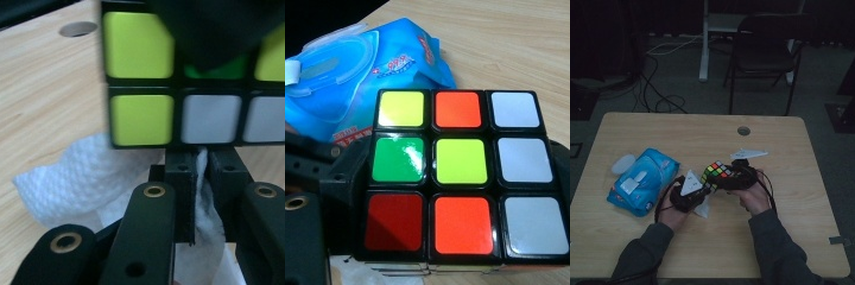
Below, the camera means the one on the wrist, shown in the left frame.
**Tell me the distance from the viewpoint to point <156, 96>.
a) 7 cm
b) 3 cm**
a

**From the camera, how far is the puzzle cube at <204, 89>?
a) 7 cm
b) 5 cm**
a

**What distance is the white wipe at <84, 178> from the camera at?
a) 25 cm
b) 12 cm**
b

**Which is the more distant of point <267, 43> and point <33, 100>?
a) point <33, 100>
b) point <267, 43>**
a

